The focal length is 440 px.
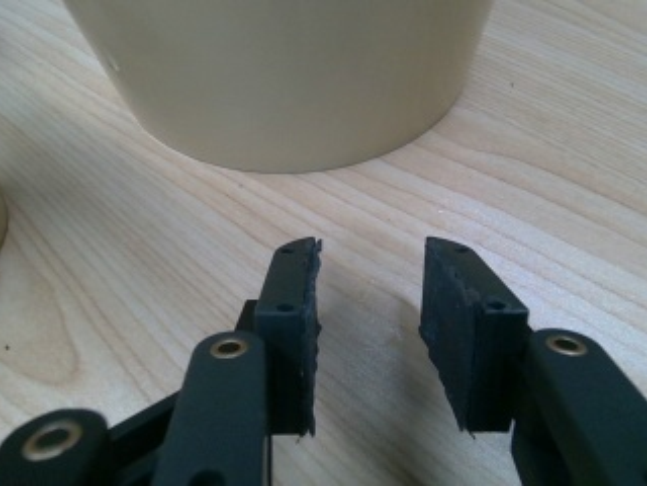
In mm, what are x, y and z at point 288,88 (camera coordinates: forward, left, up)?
(111, 9, 39)

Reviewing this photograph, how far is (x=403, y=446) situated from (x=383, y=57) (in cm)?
9.3

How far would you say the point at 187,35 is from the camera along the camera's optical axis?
0.100 m

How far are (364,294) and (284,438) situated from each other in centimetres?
4.0

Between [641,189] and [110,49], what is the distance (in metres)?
0.159

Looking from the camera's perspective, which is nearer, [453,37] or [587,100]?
[453,37]

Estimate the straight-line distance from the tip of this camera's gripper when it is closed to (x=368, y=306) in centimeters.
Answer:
1.1

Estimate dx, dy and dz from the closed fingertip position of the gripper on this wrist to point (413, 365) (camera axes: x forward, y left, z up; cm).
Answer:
(-0.6, -1.1, -2.3)

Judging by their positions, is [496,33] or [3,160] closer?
[3,160]

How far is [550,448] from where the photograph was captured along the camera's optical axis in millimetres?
60

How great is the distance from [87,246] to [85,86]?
0.073m

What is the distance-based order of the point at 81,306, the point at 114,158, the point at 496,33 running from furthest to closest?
the point at 496,33
the point at 114,158
the point at 81,306

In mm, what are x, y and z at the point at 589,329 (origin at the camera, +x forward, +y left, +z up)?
(110, -68, -22)

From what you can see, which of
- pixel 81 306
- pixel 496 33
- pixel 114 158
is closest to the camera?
pixel 81 306

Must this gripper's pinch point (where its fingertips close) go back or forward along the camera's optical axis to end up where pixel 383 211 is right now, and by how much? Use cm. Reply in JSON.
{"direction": "forward", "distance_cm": 1.8}

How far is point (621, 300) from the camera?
4.47 inches

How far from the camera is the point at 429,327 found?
100 millimetres

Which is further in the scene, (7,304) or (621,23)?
(621,23)

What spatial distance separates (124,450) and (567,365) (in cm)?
6.1

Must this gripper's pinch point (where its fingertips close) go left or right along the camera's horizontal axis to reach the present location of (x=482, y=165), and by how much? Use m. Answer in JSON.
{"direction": "right", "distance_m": 0.040}

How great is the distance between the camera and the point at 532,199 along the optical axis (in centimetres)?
13.2

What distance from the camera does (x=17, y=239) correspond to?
128 millimetres

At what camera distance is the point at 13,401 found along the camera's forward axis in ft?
0.340

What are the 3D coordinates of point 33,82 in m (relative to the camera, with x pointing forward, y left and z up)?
(0.166, 0.109, 0.060)

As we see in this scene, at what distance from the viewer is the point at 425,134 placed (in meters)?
0.147

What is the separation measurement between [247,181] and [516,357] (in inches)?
3.74

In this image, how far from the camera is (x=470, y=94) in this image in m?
0.157
